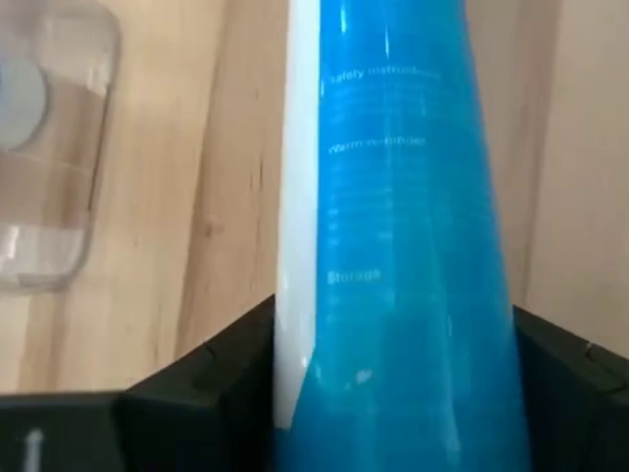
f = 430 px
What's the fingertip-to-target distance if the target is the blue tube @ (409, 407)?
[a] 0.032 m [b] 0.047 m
[b]
